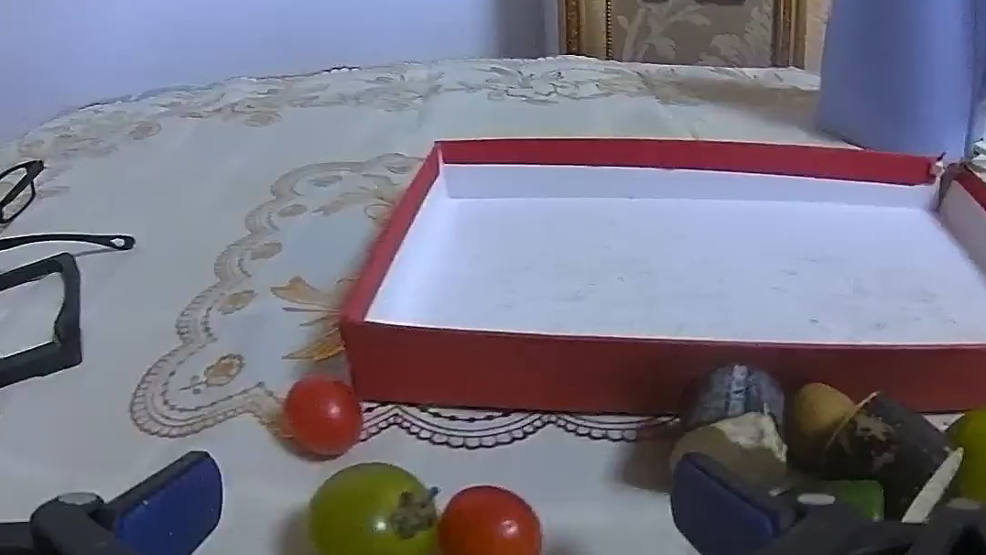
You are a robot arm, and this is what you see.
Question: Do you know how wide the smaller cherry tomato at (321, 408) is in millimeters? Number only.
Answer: 24

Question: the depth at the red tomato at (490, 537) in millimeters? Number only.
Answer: 165

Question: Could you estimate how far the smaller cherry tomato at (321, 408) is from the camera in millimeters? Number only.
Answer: 217

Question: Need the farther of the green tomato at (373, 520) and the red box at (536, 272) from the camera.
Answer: red box

